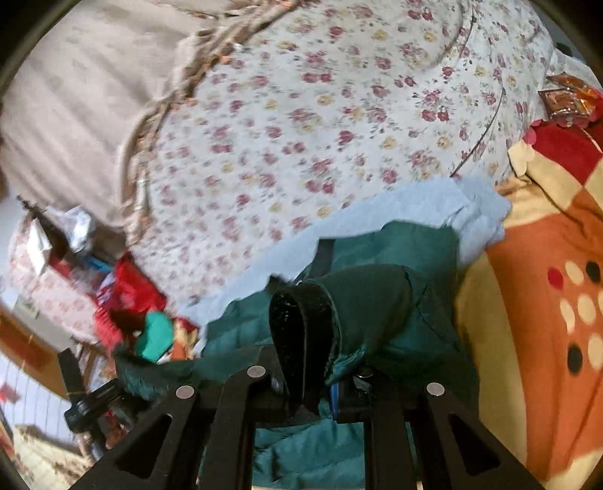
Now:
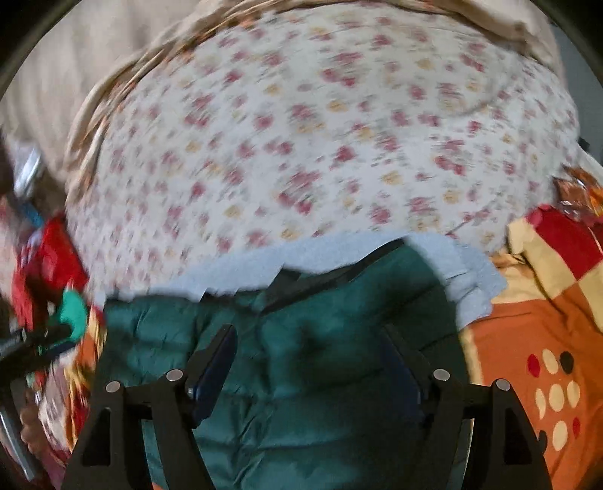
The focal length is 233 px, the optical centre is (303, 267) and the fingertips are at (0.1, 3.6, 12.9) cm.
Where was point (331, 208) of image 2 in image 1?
[350, 182]
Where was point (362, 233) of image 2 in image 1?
[378, 195]
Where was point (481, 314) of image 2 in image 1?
[491, 237]
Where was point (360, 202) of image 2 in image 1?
[370, 171]
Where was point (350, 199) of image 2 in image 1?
[361, 171]
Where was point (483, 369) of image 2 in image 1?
[502, 290]
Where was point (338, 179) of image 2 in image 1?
[348, 158]
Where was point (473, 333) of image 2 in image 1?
[490, 257]
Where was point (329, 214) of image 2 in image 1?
[349, 188]
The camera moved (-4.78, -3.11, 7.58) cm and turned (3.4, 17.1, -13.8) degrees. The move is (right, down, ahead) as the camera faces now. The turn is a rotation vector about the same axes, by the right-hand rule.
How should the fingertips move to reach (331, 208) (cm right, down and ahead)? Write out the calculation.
Match in image 1: (350, 182)
Lens distortion: too large to triangulate
Depth by eye ~ 33.8 cm
Right of the camera ~ 4.2 cm
Down from the camera ~ -8.8 cm
Offset = (right, down, depth) - fingertips = (4.2, -8.8, 33.8) - (0.1, 3.6, 12.9) = (4.1, -12.4, 20.9) cm
Would the fingertips close on that exact spot? no
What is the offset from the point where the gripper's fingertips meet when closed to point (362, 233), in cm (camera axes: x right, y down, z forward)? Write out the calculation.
Match in image 1: (378, 195)
Lens distortion: too large to triangulate
Depth by eye ~ 33.3 cm
Right of the camera ~ 8.6 cm
Down from the camera ~ -5.1 cm
Offset = (right, down, depth) - fingertips = (8.6, -5.1, 33.3) - (0.1, 3.6, 12.9) = (8.5, -8.7, 20.4) cm
Would the fingertips close on that exact spot? no
